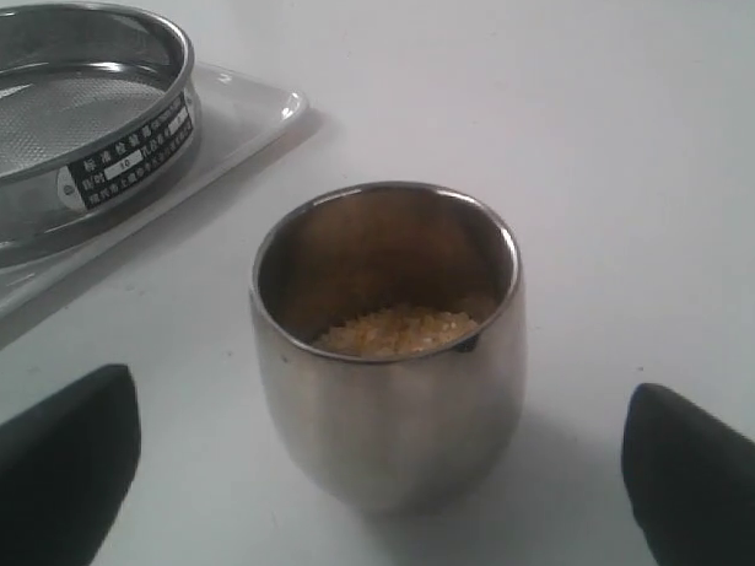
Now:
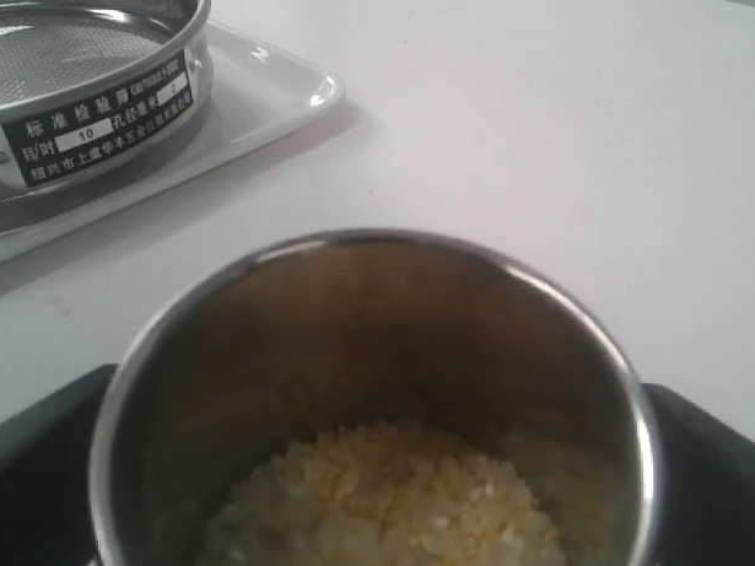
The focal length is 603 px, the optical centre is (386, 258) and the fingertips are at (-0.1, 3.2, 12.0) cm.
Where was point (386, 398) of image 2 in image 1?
[383, 296]
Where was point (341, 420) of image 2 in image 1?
[359, 312]
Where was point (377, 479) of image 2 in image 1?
[387, 331]
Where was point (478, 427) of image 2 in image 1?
[443, 296]
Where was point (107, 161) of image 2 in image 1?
[140, 183]
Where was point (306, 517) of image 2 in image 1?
[355, 355]
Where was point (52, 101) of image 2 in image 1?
[100, 142]
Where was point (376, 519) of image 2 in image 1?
[391, 346]
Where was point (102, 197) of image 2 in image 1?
[139, 211]
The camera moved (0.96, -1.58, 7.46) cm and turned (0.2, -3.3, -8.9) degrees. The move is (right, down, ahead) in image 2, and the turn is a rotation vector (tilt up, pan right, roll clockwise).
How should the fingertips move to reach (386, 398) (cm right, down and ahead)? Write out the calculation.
In image 1: (383, 296)
Lens distortion: small
Without the rotation = (383, 296) rotated by (-0.2, 3.3, 8.9) degrees = (412, 300)
Shift in y = 300 - 398 = -98 px
Pixels from centre = 300 - 258 = 42 px
Depth = (focal length * move down - pixels from centre * move ahead) / shift = (603 * (-1.58) - 42 * 7.46) / (-98) = (-952.74 - 313.32) / (-98) = -1266.06 / (-98) = 12.9 cm
Right of the camera = (x - centre x) * depth / focal length = (386 - 386) * 12.9 / 603 = 0.0 cm
Down from the camera = (y - centre y) * depth / focal length = (398 - 258) * 12.9 / 603 = 3.0 cm
From the fingertips = (right, down, depth) - fingertips = (0.0, 3.0, 12.9) - (-0.1, 3.2, 12.0) = (0.1, -0.2, 0.9) cm
Would closing now pinch that exact spot? maybe
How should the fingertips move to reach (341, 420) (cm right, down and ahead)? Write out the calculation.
In image 1: (359, 312)
Lens distortion: small
Without the rotation = (359, 312) rotated by (-0.2, 3.3, 8.9) degrees = (385, 312)
Shift in y = 312 - 420 = -108 px
Pixels from centre = 312 - 258 = 54 px
Depth = (focal length * move down - pixels from centre * move ahead) / shift = (603 * (-1.58) - 54 * 7.46) / (-108) = (-952.74 - 402.84) / (-108) = -1355.58 / (-108) = 12.6 cm
Right of the camera = (x - centre x) * depth / focal length = (341 - 386) * 12.6 / 603 = -0.9 cm
Down from the camera = (y - centre y) * depth / focal length = (420 - 258) * 12.6 / 603 = 3.4 cm
From the fingertips = (right, down, depth) - fingertips = (-0.9, 3.4, 12.6) - (-0.1, 3.2, 12.0) = (-0.8, 0.2, 0.6) cm
Would closing now pinch that exact spot? yes
